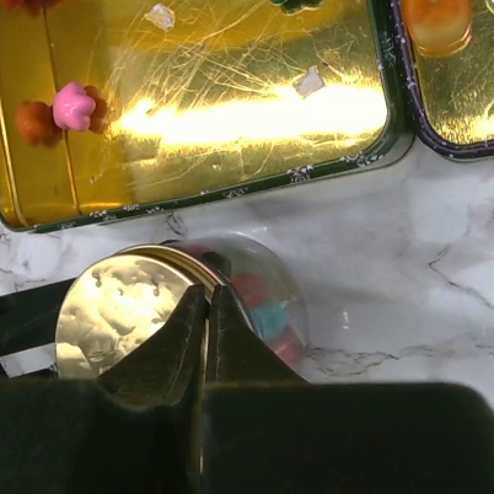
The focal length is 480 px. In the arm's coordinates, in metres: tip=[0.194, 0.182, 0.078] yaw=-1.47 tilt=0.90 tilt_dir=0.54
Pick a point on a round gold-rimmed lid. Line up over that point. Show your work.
Round gold-rimmed lid: pixel (124, 297)
Where the gripper would land: (261, 280)
Offset right in the picture ~ -0.034 m
Offset up in the picture ~ -0.003 m
Picture right, in the arm's axes = (cos(yaw), sin(yaw)) = (cos(-1.47), sin(-1.47)) = (0.101, -0.995)
Picture up, in the arm's axes = (-sin(yaw), cos(yaw)) = (0.995, 0.101)
Move = offset right * picture right + offset up * picture up = -0.034 * (0.101, -0.995) + (-0.003) * (0.995, 0.101) = (-0.006, 0.034) m
Target = tip + move = (0.194, 0.182) + (-0.006, 0.034) = (0.188, 0.216) m
Distance to move = sqrt((-0.006)**2 + 0.034**2) = 0.035 m
Lined up before the move (within 0.02 m)? 0.035 >= 0.02, so no
